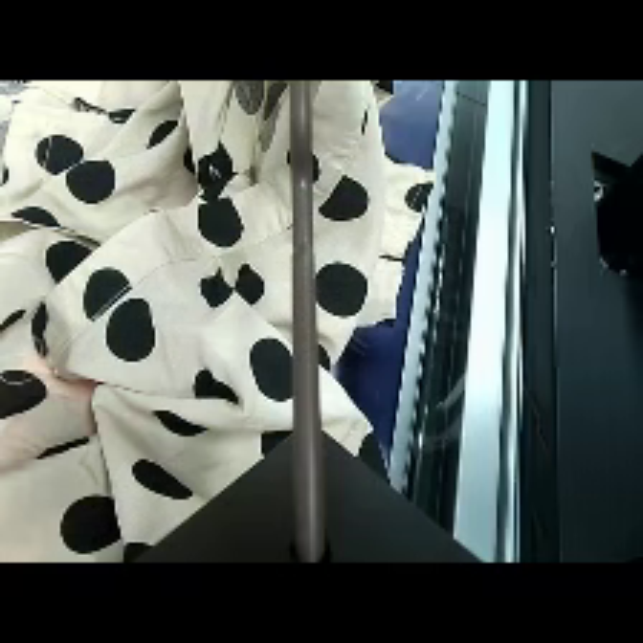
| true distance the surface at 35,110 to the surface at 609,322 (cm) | 40 |
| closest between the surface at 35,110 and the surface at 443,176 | surface at 35,110 |
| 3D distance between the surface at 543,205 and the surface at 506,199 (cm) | 4 |
